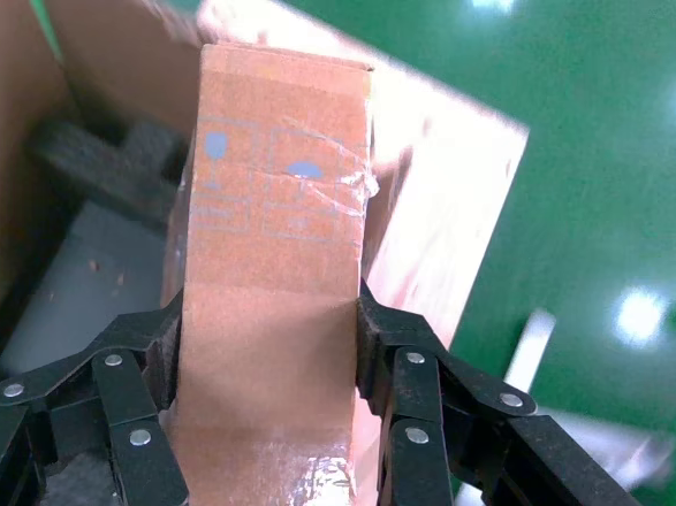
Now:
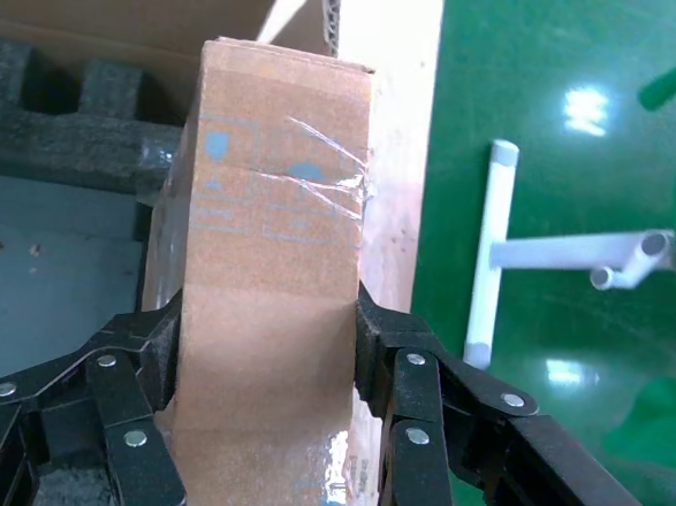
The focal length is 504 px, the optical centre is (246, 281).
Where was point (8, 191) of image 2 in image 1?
[122, 229]
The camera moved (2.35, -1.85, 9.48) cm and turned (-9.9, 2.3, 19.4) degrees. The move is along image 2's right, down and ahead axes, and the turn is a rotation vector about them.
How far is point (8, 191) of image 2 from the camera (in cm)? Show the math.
Match in image 1: (122, 229)
Lens distortion: small
Without the rotation = (122, 229) rotated by (9.9, -2.3, -19.4) degrees = (72, 189)
Parallax in x = 72 - 8 = 64 px
Pixels from centre = 72 - 246 = -174 px
Depth = (focal length * move right - pixels from centre * move ahead) / parallax = (504 * 2.35 - (-174) * 9.48) / 64 = (1184.4 - (-1649.52)) / 64 = 2833.92 / 64 = 44.3 cm
